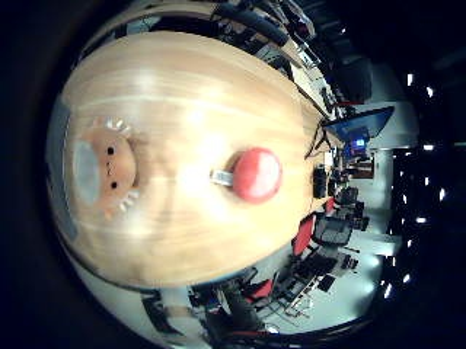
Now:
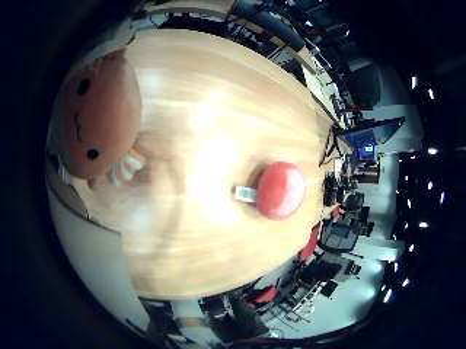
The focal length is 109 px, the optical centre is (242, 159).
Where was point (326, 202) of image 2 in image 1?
[316, 194]
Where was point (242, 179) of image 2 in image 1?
[221, 165]
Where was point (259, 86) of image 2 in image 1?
[241, 81]
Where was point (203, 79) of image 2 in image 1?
[187, 77]
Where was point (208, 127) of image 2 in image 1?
[191, 118]
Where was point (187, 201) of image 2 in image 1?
[172, 183]
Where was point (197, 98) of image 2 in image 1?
[181, 94]
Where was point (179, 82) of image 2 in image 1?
[166, 80]
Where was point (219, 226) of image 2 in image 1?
[201, 208]
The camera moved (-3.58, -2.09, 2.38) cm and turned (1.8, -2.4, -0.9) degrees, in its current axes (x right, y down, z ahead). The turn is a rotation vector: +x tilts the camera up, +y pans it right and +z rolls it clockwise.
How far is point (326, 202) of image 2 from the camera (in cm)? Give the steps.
Same point in image 1: (316, 194)
Lens distortion: too large to triangulate
Depth by eye ≈ 54.1 cm
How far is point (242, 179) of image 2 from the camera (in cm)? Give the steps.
Same point in image 1: (221, 165)
Lens distortion: small
Without the rotation = (221, 165) rotated by (-1.8, 2.4, 0.9) degrees = (226, 168)
Parallax in x = 226 - 242 = -16 px
Pixels from centre = 226 - 242 = -16 px
Depth = (focal length × move right - pixels from centre × move ahead) / parallax = (109 × (-3.58) - (-16) × 2.38) / (-16) = (-390.22 - (-38.08)) / (-16) = -352.14 / (-16) = 22.0 cm
